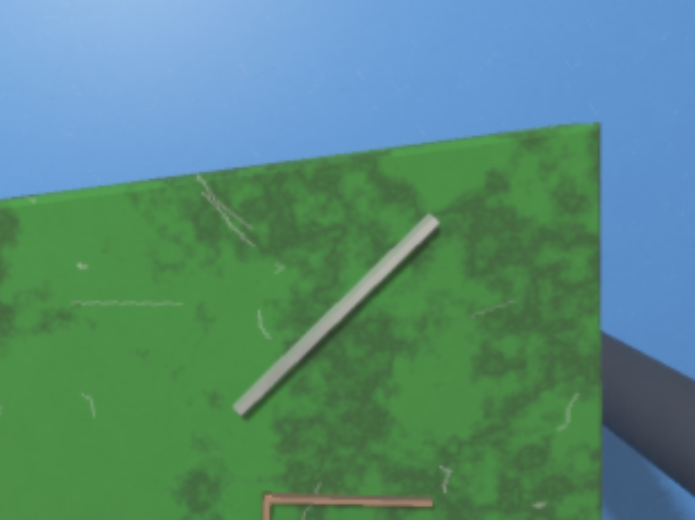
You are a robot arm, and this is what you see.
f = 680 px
Prompt: Which one is deeper in the image, point (668, 143) or point (236, 512)?
(A) point (236, 512)
(B) point (668, 143)
Response: B

Prompt: Tell me the distance from the viewpoint to point (573, 464).
(A) 9.3 inches
(B) 5.8 inches
Response: A

Prompt: From this vantage point, how far off is the hex key @ (327, 500)?
(A) 8.7 inches
(B) 4.4 inches
Response: A

Prompt: which is nearer, point (143, 197) or point (614, 258)
(A) point (614, 258)
(B) point (143, 197)
Response: B

Prompt: I want to know how far point (50, 75) is from the camera.
(A) 36.2 inches
(B) 19.7 inches
Response: A

Prompt: Give an estimate of the distance between point (668, 143) and the hex key @ (327, 500).
(A) 24.5 inches
(B) 38.9 inches
Response: B

